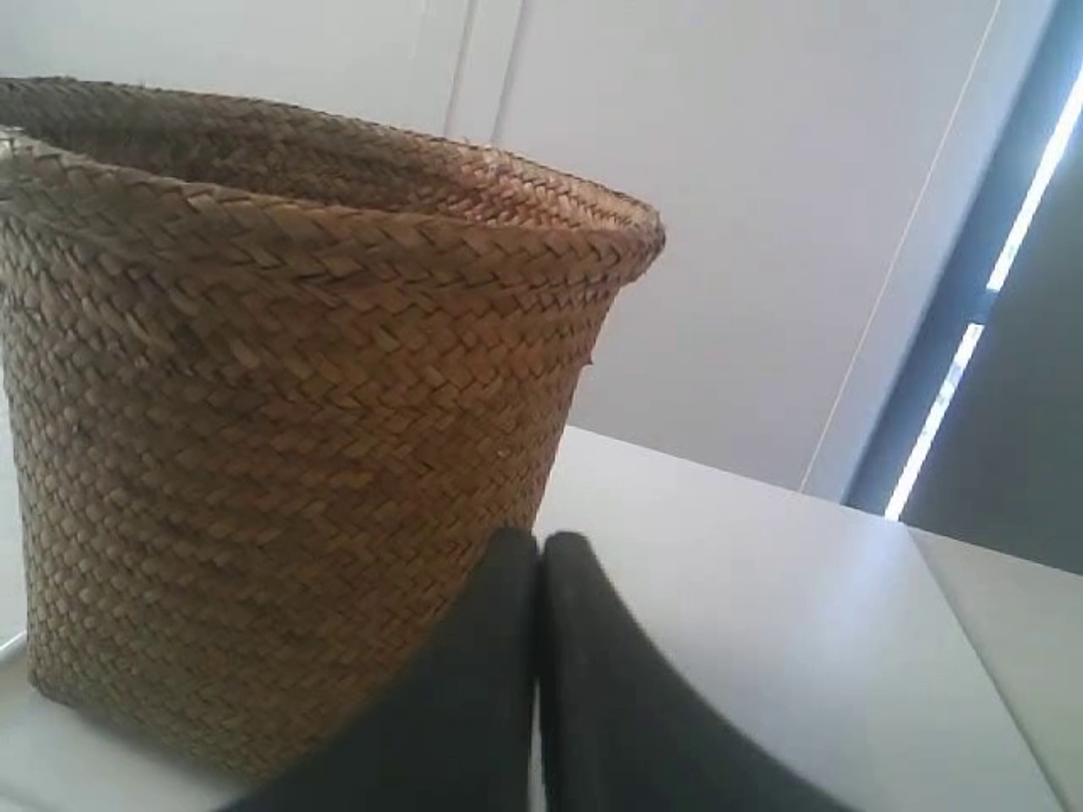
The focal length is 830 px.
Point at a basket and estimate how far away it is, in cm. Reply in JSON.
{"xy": [290, 425], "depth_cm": 25.2}
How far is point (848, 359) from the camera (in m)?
0.89
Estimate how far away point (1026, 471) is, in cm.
81.8
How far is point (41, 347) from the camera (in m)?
0.26
